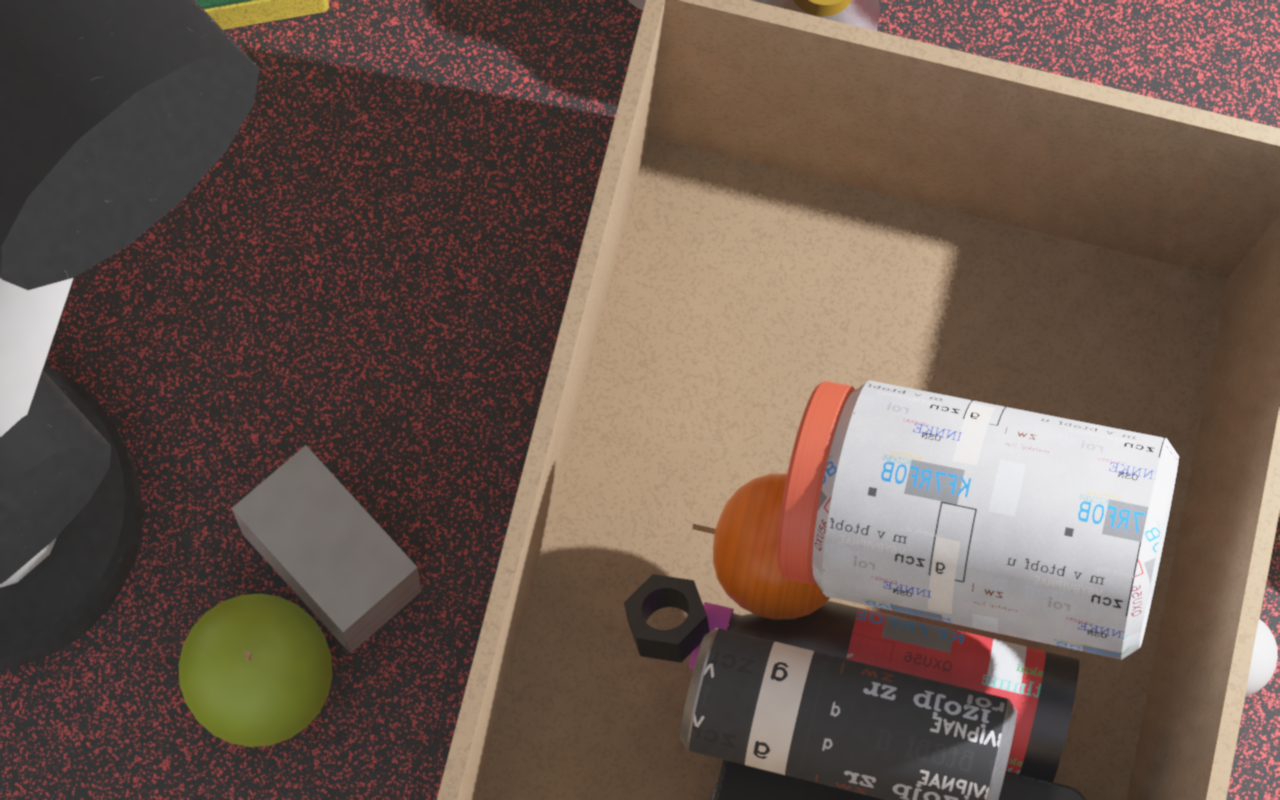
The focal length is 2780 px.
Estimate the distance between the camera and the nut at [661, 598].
121 centimetres
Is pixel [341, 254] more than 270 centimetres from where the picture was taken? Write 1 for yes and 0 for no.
0
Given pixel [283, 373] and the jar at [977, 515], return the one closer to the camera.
the jar at [977, 515]
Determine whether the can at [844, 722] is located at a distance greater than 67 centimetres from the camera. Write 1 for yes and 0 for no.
1
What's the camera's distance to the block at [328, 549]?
122 centimetres
